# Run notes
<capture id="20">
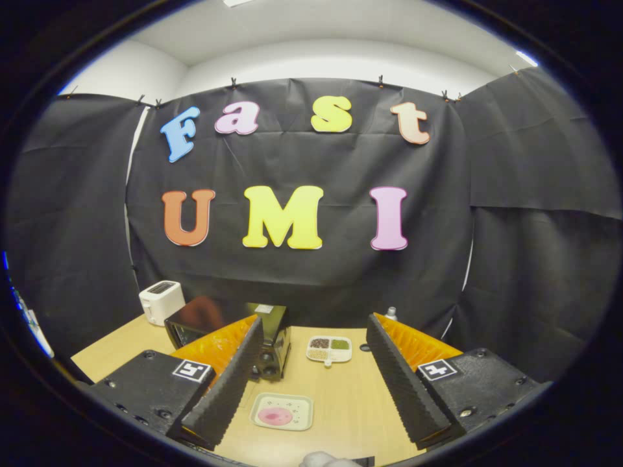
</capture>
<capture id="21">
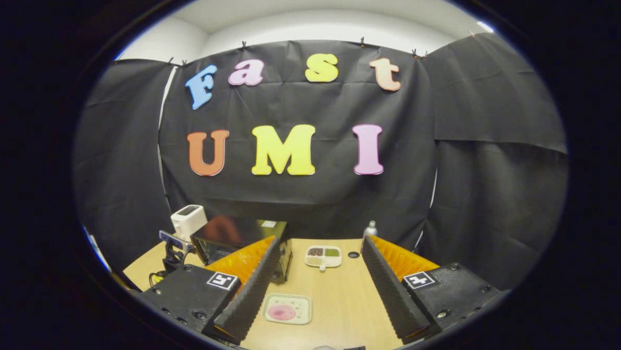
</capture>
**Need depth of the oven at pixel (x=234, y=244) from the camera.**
Roughly 0.480m.

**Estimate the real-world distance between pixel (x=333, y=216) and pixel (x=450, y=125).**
Roughly 0.916m.

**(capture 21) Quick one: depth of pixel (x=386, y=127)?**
Roughly 0.830m.

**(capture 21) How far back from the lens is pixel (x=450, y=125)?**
Roughly 0.636m.

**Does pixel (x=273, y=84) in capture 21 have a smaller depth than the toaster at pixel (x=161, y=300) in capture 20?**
No.

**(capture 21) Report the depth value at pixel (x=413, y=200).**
Roughly 0.855m.

